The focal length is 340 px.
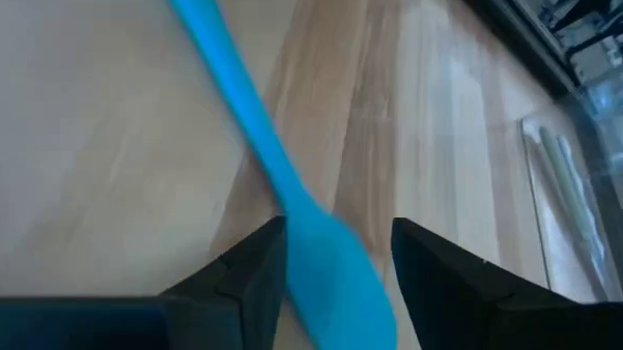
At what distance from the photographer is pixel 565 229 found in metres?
0.291

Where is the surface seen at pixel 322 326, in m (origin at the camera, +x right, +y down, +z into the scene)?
(0.004, 0.053, 0.118)

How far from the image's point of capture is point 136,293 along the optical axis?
89 mm

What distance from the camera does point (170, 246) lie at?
98 millimetres

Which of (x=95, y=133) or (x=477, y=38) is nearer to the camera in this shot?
(x=95, y=133)

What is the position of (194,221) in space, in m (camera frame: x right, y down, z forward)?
(-0.036, 0.014, 0.104)

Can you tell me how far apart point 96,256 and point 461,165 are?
203 mm

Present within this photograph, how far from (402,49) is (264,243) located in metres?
0.183

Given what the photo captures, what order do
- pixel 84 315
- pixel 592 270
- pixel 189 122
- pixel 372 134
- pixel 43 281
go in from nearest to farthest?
pixel 84 315 → pixel 43 281 → pixel 189 122 → pixel 372 134 → pixel 592 270

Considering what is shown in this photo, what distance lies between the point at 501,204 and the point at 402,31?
0.449 ft

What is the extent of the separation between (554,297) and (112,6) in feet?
0.465

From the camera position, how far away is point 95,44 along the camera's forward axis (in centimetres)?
10.3

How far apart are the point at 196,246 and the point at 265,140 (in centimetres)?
4.8

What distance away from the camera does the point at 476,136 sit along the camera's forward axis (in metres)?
0.243

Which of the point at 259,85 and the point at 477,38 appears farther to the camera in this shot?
the point at 477,38

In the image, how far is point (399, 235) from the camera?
0.094 metres

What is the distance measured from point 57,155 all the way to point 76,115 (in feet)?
0.043

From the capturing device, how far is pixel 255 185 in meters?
0.121

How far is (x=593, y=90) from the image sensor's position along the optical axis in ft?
0.896

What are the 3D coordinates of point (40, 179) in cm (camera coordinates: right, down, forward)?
(-6.8, 0.1, 8.4)

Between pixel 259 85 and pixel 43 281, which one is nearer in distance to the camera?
pixel 43 281

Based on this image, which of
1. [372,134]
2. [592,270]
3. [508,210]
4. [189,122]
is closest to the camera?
[189,122]

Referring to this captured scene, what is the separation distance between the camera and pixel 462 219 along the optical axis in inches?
7.79
